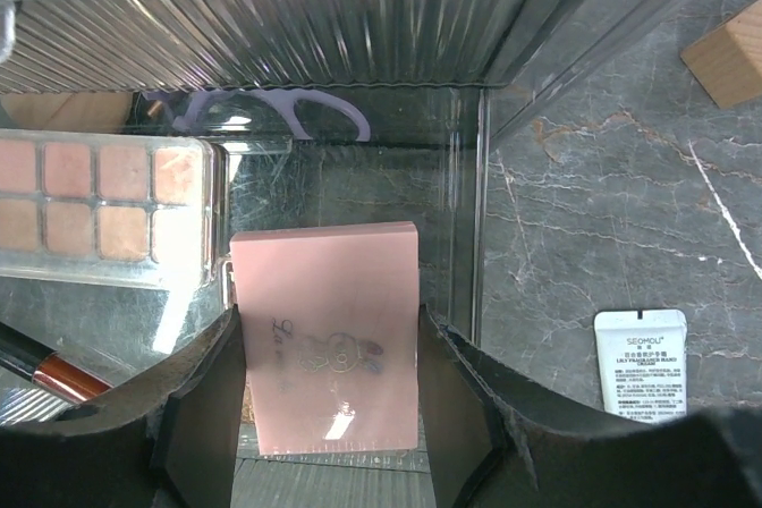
Q: If a box is put right beside the wooden block at (756, 41) on its right-hand side in the picture, is it horizontally closer to the white sachet at (641, 362) than the wooden block at (756, 41) is?
A: no
Q: Would at least one of these be false in the camera view: 'the brown eyeshadow palette is right of the gripper', 'the gripper is left of the brown eyeshadow palette'?
A: yes
Q: If the pink compact rolls and bumps the wooden block at (756, 41), does the wooden block at (756, 41) get pushed right or left as the camera sees it?
A: right
Q: In a per-half count of items, which half's total, right or left, does the brown eyeshadow palette not add to?
A: right
Q: If the items were listed from top to bottom as they appear in the image, would the pink compact come after the wooden block at (756, 41)?
A: yes
Q: Which side edge of the image does the white sachet at (641, 362) manage to be nearer to than the pink compact, left or right?
A: right
